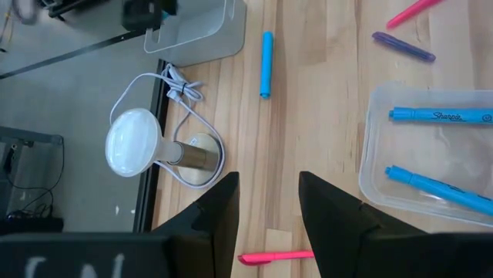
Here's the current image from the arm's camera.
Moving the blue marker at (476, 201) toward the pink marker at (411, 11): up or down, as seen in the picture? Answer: Up.
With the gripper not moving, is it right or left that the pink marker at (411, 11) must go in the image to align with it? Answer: Left.
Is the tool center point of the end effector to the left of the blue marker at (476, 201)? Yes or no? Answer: Yes.
